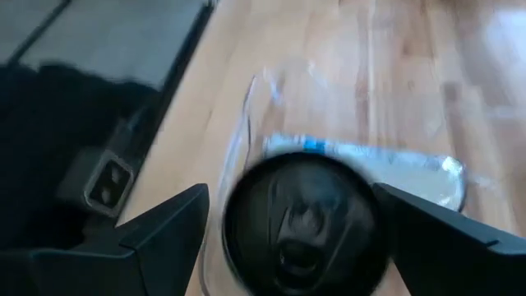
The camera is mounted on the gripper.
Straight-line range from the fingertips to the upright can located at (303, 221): 20 mm.
